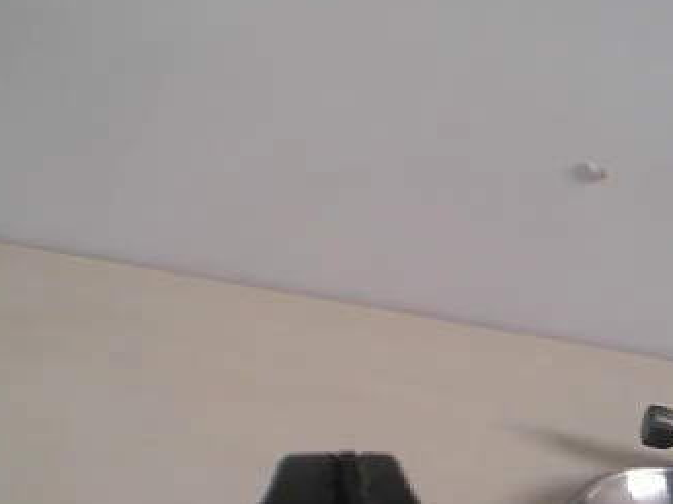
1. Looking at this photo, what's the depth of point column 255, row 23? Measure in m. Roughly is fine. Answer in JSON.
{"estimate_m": 0.63}
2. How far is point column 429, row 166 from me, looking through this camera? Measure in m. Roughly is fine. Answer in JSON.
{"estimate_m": 0.67}
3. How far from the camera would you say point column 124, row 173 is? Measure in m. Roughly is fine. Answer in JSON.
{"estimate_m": 0.68}
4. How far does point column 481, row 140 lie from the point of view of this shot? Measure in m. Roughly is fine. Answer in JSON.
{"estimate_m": 0.66}
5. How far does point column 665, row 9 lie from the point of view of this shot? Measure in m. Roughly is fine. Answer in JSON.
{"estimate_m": 0.61}
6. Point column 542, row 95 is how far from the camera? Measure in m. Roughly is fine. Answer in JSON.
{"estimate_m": 0.64}
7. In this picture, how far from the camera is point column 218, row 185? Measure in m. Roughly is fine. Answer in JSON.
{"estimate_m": 0.68}
